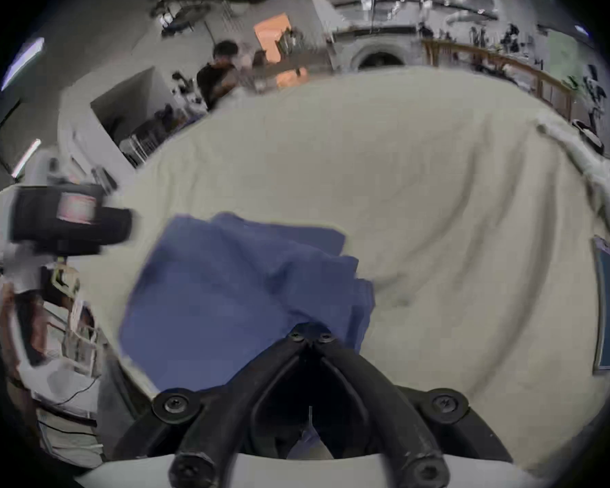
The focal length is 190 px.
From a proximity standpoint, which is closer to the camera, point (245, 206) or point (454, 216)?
point (454, 216)

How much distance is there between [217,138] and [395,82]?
531 mm

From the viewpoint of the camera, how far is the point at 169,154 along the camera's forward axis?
2.039 ft

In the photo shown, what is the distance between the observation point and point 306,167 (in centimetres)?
23.7

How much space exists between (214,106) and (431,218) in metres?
2.126

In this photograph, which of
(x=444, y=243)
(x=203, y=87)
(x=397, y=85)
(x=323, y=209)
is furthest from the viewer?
(x=203, y=87)

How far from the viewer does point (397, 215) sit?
0.157 metres

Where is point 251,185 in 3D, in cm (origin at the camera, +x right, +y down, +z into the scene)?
(-7.3, -7.9, 25.2)

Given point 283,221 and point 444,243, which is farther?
point 283,221

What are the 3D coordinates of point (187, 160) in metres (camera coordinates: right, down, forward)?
(-0.327, -0.229, 0.445)

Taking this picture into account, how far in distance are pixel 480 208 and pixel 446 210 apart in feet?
0.123

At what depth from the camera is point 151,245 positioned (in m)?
0.284

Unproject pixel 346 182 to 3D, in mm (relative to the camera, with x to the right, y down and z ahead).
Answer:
(44, -66, 198)

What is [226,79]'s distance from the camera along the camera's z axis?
4.110ft

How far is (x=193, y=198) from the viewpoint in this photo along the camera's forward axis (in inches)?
11.78

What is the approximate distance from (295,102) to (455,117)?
412 mm

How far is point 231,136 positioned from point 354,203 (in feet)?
1.361

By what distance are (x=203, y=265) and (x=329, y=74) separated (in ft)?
6.128

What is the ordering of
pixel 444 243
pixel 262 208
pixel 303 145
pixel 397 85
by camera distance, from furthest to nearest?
1. pixel 397 85
2. pixel 303 145
3. pixel 262 208
4. pixel 444 243

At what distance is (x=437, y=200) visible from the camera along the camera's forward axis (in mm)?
149

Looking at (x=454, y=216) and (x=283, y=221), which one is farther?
(x=283, y=221)

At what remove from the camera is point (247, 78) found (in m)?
1.207

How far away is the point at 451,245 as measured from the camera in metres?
0.131
